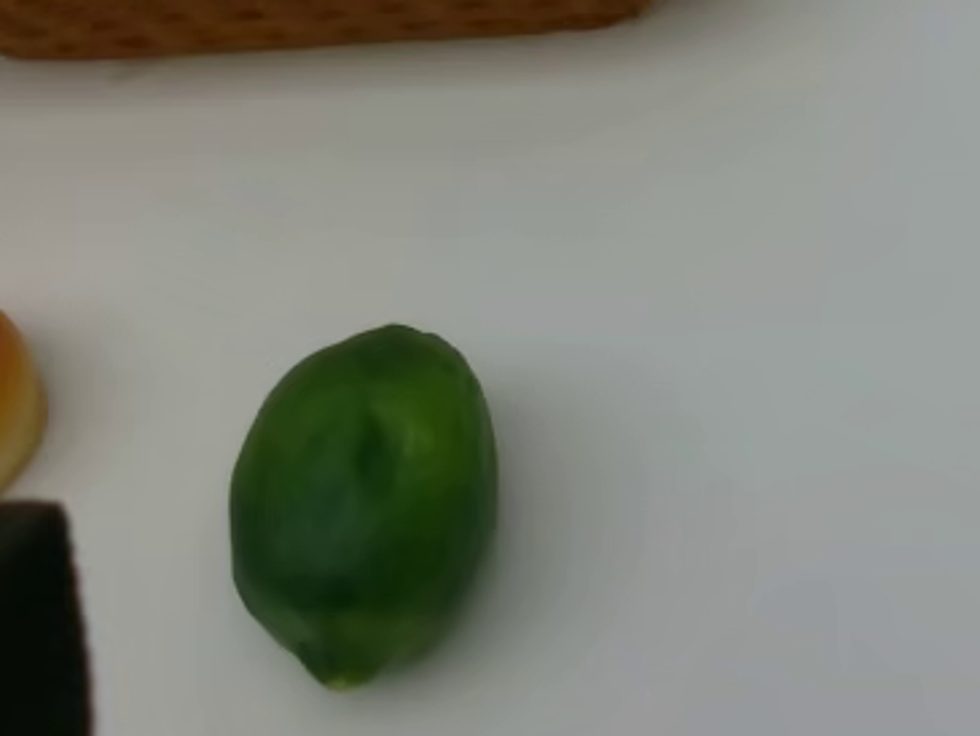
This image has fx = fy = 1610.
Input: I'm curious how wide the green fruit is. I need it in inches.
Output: Approximately 2.5 inches.
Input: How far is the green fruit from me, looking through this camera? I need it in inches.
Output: Approximately 14.7 inches.
